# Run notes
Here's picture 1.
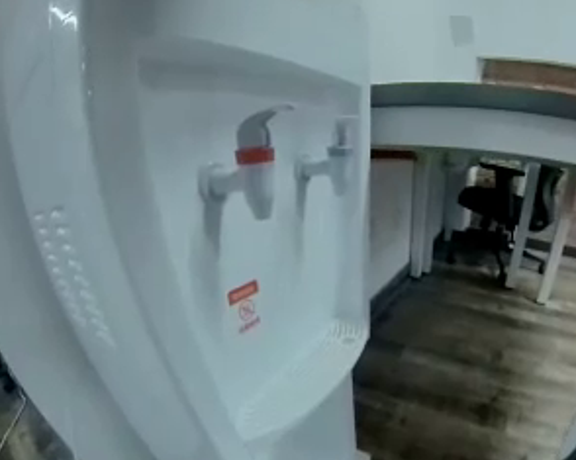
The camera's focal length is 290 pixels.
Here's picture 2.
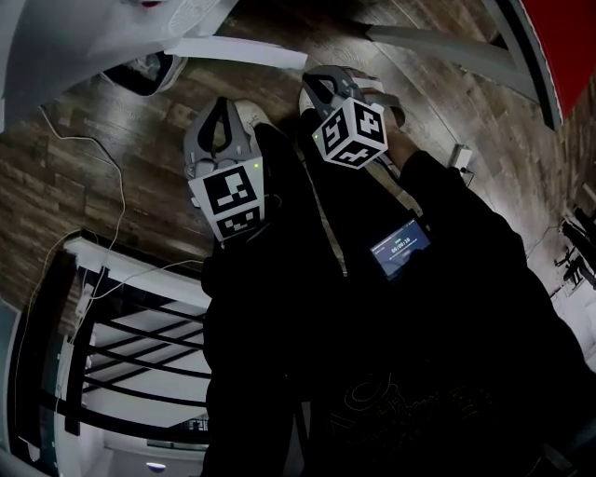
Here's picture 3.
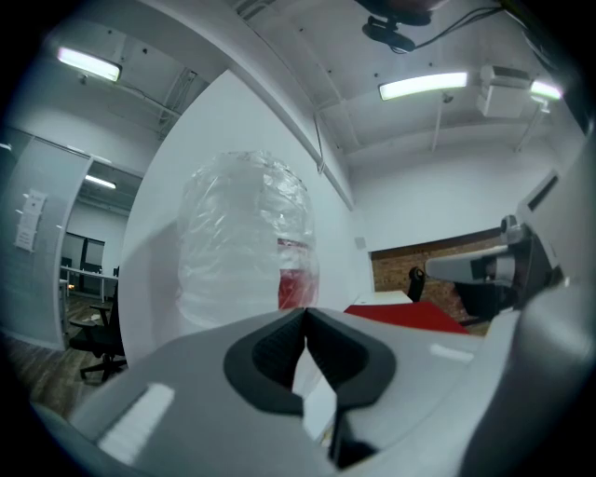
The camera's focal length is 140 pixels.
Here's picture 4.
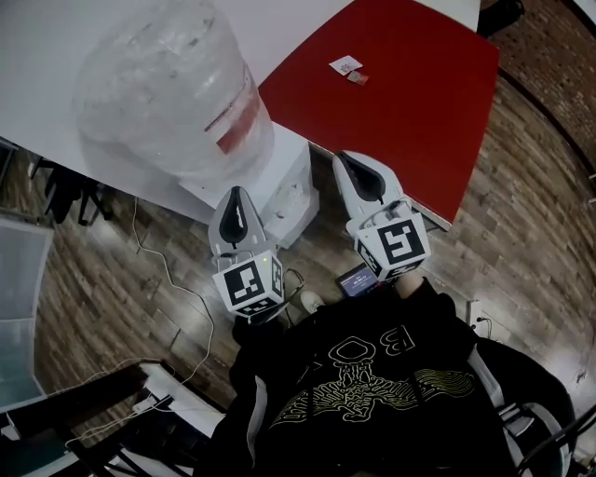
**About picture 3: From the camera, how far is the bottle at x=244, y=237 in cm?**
Estimated at 18.4 centimeters.

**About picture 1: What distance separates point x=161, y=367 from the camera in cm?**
17.7 centimeters.

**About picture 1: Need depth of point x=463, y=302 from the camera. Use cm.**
It's 119.4 centimeters away.

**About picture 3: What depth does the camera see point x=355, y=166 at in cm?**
244.6 centimeters or so.

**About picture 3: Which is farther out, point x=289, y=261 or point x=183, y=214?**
Point x=183, y=214 sits farther back.

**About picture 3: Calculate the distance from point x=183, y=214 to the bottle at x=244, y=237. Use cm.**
Estimated: 22.5 centimeters.

